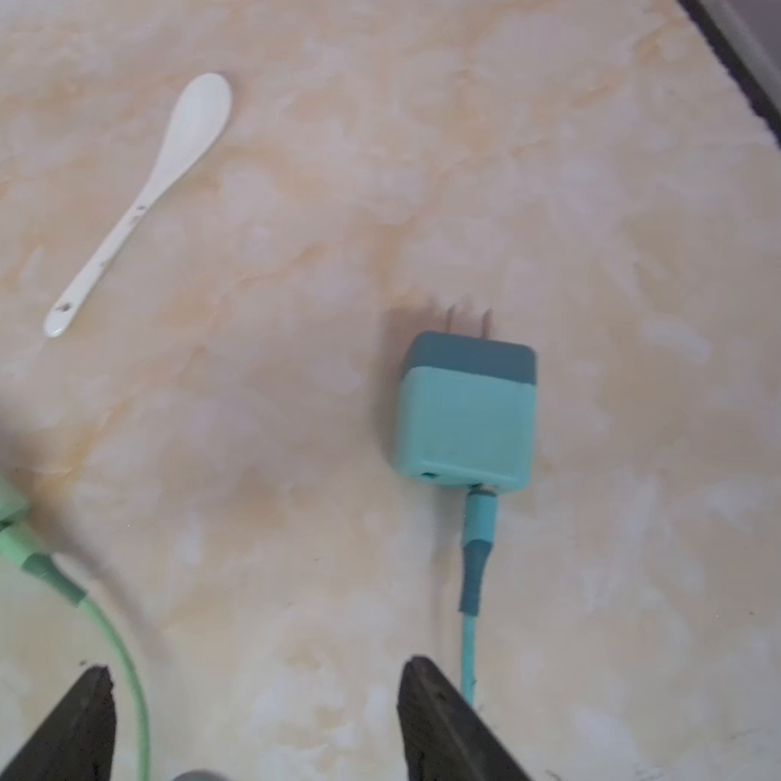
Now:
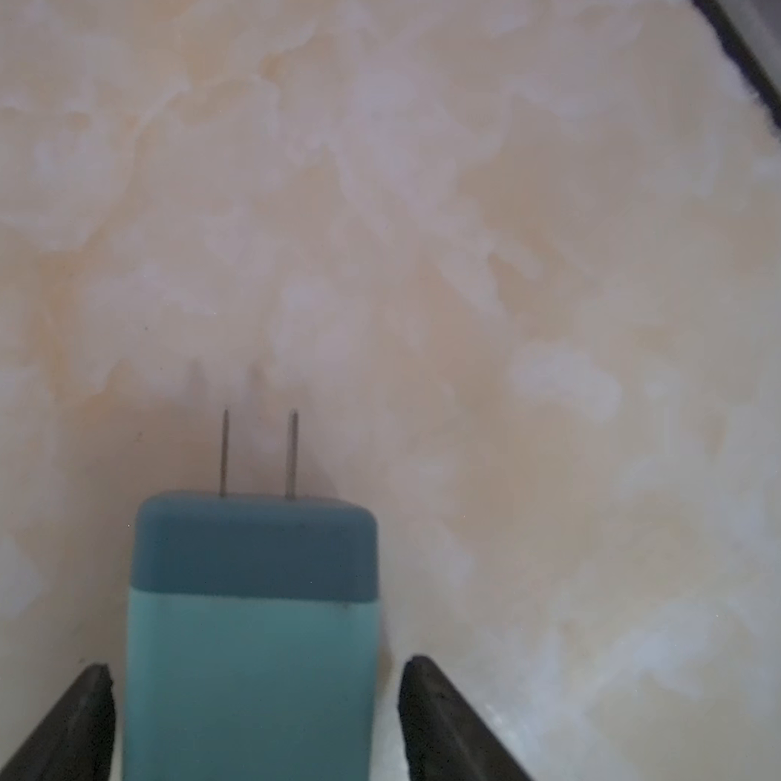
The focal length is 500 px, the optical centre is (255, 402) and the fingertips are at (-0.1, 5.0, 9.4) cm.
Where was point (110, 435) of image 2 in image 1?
[406, 316]
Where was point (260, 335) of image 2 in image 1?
[495, 282]
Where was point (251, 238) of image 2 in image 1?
[494, 234]
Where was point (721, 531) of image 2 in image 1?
[774, 442]
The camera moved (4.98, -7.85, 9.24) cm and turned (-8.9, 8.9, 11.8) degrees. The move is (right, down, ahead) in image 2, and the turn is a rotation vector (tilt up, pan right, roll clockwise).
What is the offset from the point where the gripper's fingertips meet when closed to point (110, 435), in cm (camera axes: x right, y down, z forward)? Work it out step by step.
Match in image 1: (406, 316)
Lens distortion: small
Without the rotation = (406, 316) rotated by (8.9, -8.9, -11.8) degrees = (301, 216)
Disparity in y = 216 - 435 = -219 px
Pixels from centre = 216 - 402 = -186 px
Depth = (focal length · move down - pixels from centre · move ahead) / disparity = (500 · (-7.85) - (-186) · 9.24) / (-219) = (-3925 - (-1718.64)) / (-219) = -2206.36 / (-219) = 10.1 cm
Right of the camera = (x - centre x) · depth / focal length = (110 - 255) · 10.1 / 500 = -2.9 cm
Down from the camera = (y - centre y) · depth / focal length = (435 - 402) · 10.1 / 500 = 0.7 cm
Offset = (right, down, depth) - fingertips = (-2.9, 0.7, 10.1) - (-0.1, 5.0, 9.4) = (-2.8, -4.3, 0.7) cm
Between the fingers? no
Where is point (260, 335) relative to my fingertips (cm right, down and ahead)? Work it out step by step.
Match in image 1: (495, 282)
Lens distortion: small
Without the rotation = (495, 282) rotated by (8.9, -8.9, -11.8) degrees = (380, 166)
Disparity in y = 166 - 335 = -169 px
Pixels from centre = 166 - 402 = -236 px
Depth = (focal length · move down - pixels from centre · move ahead) / disparity = (500 · (-7.85) - (-236) · 9.24) / (-169) = (-3925 - (-2180.64)) / (-169) = -1744.36 / (-169) = 10.3 cm
Right of the camera = (x - centre x) · depth / focal length = (260 - 255) · 10.3 / 500 = 0.1 cm
Down from the camera = (y - centre y) · depth / focal length = (335 - 402) · 10.3 / 500 = -1.4 cm
Offset = (right, down, depth) - fingertips = (0.1, -1.4, 10.3) - (-0.1, 5.0, 9.4) = (0.2, -6.4, 0.9) cm
Between the fingers? no
